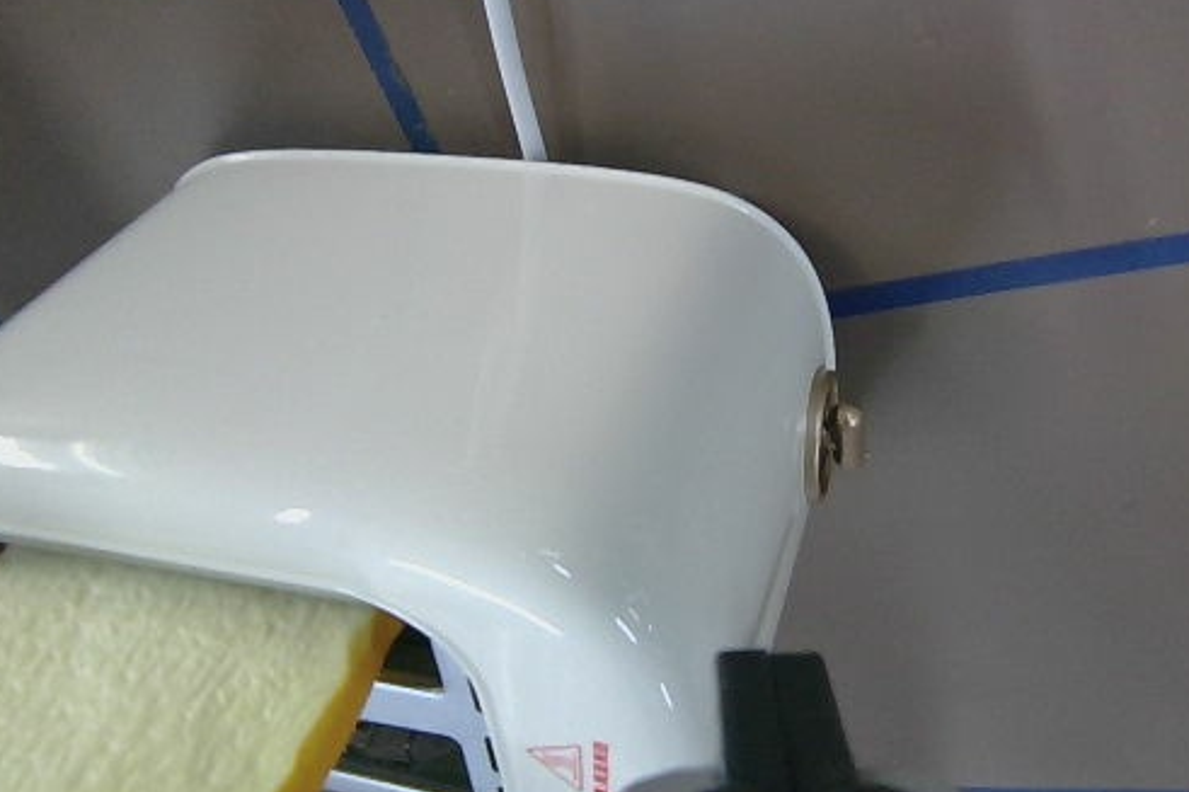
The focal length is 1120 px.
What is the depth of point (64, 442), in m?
0.249
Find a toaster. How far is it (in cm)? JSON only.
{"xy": [517, 405], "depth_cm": 24.4}
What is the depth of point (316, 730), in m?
0.228
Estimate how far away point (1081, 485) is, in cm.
36.5
